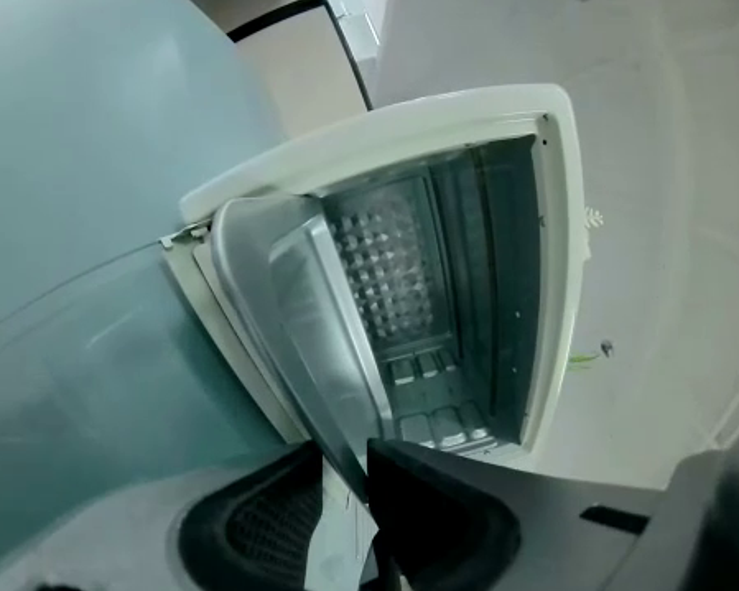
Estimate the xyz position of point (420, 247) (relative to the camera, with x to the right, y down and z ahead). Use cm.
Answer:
(8.2, -7.7, 39.5)

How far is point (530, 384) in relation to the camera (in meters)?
0.21

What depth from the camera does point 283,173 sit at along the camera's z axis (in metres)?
0.12

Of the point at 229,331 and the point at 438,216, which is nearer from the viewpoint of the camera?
the point at 229,331

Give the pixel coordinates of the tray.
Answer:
(303,323)

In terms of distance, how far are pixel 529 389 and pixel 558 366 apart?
4.4 cm

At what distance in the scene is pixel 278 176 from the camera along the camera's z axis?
4.93 inches

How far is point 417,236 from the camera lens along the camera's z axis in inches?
15.28

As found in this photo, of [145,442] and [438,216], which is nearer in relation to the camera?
[145,442]

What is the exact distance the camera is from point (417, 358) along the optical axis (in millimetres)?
444

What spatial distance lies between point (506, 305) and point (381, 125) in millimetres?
189

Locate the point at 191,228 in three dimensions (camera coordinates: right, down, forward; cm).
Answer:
(-10.6, -4.3, 12.7)

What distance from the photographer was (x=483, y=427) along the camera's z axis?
0.932 ft

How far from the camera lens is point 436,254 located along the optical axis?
1.309 ft

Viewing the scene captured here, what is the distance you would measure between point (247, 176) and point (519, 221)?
18.6 cm

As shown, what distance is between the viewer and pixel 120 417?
7.1 centimetres

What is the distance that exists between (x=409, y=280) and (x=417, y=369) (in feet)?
0.51
